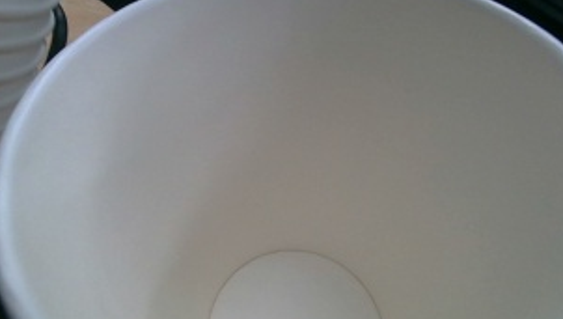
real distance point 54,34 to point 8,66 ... 3.9 cm.
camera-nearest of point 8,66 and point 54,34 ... Point 8,66.
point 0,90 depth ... 15.3 cm.
